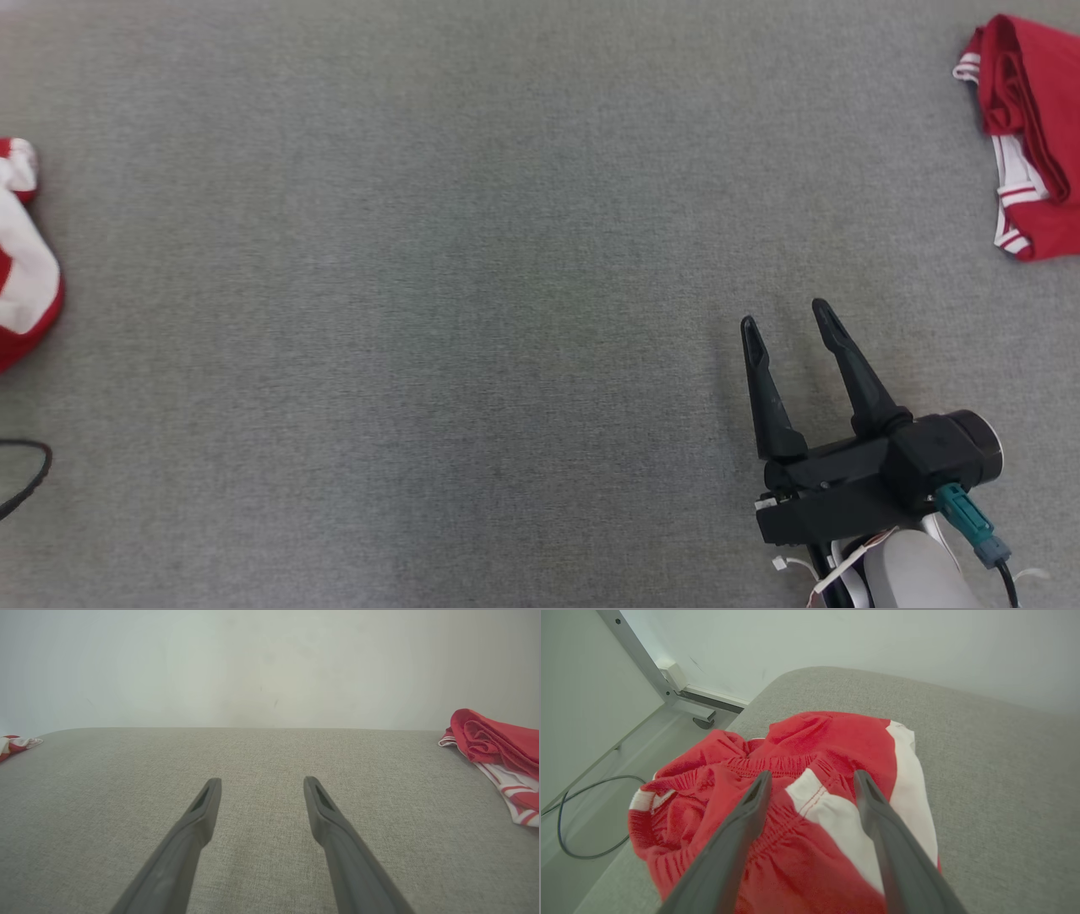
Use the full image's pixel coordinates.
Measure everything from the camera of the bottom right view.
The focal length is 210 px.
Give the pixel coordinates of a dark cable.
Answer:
[558,829]

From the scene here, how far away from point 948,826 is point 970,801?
0.04 metres

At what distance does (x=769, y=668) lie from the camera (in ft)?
1.58

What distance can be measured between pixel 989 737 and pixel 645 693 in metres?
0.89

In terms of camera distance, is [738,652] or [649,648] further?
[649,648]

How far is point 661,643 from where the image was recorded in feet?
1.84

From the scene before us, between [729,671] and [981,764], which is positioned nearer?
[981,764]

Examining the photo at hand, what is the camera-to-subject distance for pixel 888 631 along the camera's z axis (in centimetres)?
33.7

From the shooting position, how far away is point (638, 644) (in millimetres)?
568

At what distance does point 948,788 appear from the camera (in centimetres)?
18.4

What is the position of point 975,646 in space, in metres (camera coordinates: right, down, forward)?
(0.260, -0.198, 0.303)

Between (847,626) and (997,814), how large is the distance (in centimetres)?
36.4

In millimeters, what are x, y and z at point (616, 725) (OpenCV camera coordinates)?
(-598, -144, 605)

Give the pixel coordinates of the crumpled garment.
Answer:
(810, 737)

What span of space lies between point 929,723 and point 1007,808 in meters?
0.12

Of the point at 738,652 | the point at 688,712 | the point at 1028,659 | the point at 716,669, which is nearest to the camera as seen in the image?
the point at 1028,659

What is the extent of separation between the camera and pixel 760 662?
0.48m

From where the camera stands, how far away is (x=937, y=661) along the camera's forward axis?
338 mm

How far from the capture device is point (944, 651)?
12.82 inches
